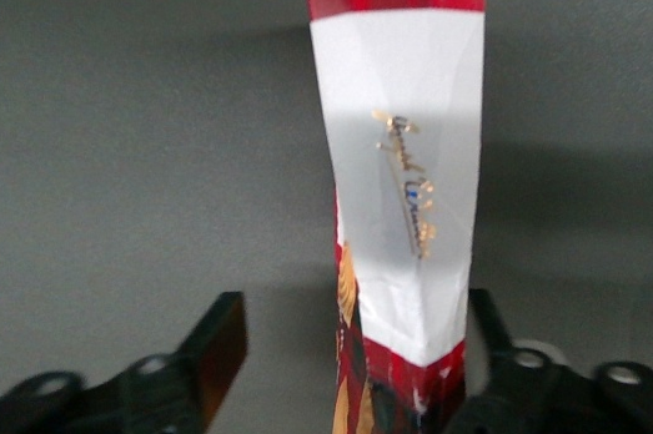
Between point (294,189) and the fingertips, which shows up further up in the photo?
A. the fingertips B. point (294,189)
B.
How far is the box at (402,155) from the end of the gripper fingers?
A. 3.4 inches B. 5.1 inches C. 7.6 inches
A.
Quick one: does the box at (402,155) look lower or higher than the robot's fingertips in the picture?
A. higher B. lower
A.
